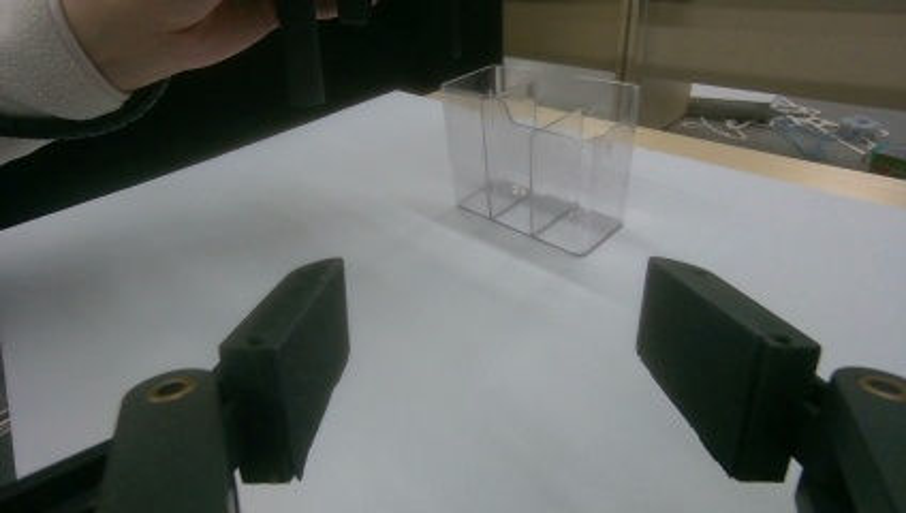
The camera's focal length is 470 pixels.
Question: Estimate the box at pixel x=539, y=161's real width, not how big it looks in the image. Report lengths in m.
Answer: 0.134 m

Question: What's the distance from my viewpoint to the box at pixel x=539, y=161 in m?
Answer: 0.301 m

